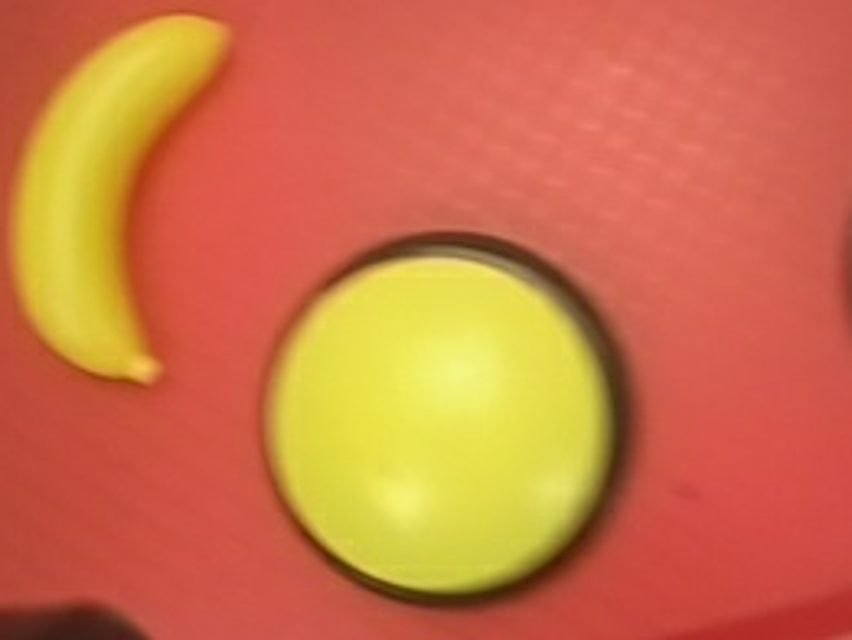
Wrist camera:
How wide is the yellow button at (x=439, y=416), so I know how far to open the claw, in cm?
Approximately 7.7 centimetres.

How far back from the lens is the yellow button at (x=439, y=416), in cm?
About 23.0 centimetres.

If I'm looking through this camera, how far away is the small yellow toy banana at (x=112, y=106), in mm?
I'd estimate 248 millimetres.

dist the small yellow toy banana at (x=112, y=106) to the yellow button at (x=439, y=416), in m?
They're about 0.107 metres apart.

